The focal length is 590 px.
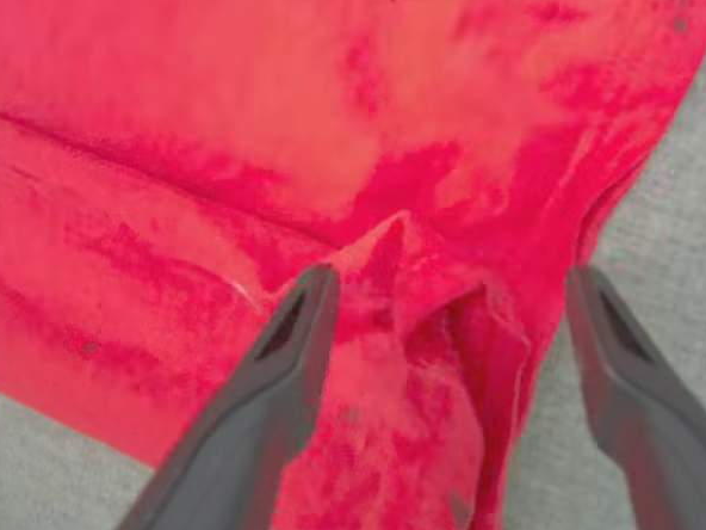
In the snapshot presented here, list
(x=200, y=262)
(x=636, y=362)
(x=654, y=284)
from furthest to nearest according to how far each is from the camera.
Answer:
(x=200, y=262) > (x=654, y=284) > (x=636, y=362)

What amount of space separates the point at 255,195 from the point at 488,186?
0.063 m

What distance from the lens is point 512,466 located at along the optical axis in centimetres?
14.5

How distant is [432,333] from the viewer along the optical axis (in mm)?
142

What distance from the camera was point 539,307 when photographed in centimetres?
13.9

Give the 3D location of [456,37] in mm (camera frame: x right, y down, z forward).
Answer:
(26, -58, 143)

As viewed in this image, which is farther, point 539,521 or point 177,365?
point 177,365

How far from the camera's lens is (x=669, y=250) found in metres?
0.132

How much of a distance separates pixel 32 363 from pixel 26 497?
42 mm

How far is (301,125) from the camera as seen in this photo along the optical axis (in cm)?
15.7

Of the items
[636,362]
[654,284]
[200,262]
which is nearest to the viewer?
[636,362]

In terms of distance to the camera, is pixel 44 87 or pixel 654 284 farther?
pixel 44 87

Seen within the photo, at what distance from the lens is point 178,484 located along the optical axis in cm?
7.1

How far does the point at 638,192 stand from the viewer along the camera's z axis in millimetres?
134

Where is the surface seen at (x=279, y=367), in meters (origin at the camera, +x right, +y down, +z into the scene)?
(-0.010, 0.014, 0.086)

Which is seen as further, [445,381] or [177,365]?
[177,365]

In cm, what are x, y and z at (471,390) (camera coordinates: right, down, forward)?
(3.0, 3.1, 14.3)

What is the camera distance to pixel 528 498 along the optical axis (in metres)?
0.144

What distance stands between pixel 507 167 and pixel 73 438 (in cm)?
14.7

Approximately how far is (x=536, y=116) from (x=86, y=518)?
172 mm

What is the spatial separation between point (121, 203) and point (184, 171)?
20 millimetres

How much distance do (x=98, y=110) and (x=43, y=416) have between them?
91 mm

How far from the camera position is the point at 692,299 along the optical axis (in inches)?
5.16
